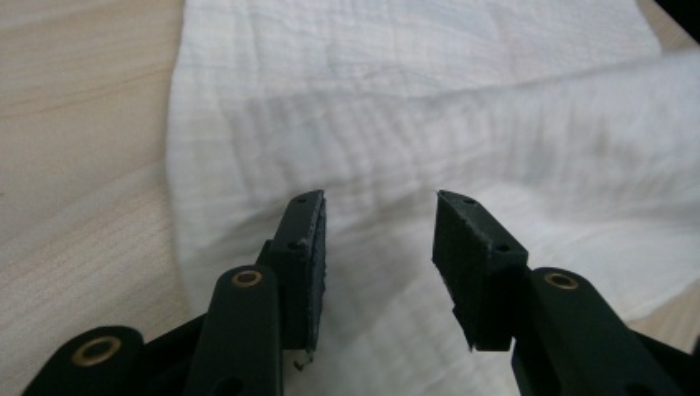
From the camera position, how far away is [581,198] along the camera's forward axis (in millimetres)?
164

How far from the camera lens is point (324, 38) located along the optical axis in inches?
5.98

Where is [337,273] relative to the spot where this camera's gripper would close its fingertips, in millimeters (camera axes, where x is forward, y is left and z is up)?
(1, 14, -16)

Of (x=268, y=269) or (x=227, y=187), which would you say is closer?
(x=268, y=269)

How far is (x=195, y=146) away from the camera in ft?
0.379

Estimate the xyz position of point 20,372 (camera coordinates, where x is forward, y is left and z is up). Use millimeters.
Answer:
(82, 75, -40)

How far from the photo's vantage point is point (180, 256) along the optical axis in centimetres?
10.1

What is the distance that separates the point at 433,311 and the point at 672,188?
155 millimetres

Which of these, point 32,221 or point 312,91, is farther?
point 312,91

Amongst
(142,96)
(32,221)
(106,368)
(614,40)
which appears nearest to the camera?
(106,368)

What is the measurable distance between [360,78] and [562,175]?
102 mm

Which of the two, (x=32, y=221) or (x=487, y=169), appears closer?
(x=32, y=221)

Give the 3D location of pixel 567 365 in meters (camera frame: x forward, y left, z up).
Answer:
(0.052, -0.032, -0.025)

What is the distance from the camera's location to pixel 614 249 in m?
0.160

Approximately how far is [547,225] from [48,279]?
6.70 inches

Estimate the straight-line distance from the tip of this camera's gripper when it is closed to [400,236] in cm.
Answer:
1.6

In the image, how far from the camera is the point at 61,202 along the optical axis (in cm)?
9.7

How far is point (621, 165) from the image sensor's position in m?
0.175

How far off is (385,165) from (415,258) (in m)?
0.036

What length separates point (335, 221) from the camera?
0.121m

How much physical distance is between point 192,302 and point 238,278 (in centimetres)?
4.0

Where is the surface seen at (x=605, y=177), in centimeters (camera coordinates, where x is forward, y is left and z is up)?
(17.0, -12.2, 1.0)

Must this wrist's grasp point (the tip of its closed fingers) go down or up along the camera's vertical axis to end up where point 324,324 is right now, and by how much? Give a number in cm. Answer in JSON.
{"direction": "down", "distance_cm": 3.0}

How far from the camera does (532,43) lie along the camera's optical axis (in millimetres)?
202

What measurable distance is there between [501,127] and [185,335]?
0.146m

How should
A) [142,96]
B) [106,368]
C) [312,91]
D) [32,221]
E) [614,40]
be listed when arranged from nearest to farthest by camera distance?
[106,368] < [32,221] < [142,96] < [312,91] < [614,40]

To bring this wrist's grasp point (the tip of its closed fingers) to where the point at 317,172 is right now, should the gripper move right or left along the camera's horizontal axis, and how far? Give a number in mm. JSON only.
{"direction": "left", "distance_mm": 21}
